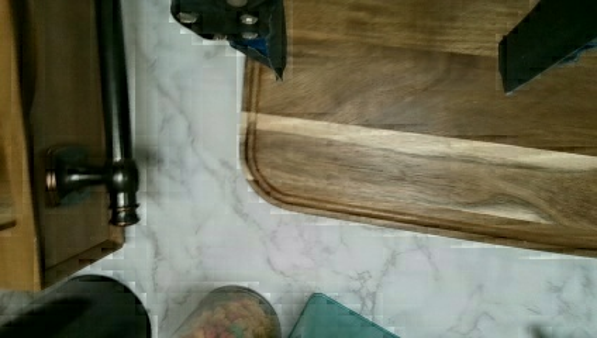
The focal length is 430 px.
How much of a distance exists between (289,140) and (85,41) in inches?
8.04

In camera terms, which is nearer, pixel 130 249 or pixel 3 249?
pixel 3 249

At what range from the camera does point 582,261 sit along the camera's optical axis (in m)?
0.401

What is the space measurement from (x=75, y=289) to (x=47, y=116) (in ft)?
0.615

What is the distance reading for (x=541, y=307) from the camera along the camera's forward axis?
1.349 feet

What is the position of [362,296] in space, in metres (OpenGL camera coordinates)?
(0.057, -0.130, -0.430)

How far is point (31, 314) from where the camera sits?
388 millimetres

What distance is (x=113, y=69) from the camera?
0.344 meters

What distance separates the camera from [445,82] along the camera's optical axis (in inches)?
14.97

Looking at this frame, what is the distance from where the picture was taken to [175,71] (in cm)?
42.4

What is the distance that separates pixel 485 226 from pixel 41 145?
1.233 ft

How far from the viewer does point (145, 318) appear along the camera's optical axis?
45.6cm

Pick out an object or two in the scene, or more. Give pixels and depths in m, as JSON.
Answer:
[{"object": "post", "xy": [92, 180], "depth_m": 0.360}]

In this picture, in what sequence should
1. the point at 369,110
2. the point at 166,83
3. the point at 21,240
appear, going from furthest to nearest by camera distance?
1. the point at 166,83
2. the point at 369,110
3. the point at 21,240

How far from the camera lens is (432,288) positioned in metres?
0.420

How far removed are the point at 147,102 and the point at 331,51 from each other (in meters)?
0.189

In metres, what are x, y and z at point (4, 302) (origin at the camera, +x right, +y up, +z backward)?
(-0.328, -0.150, -0.473)
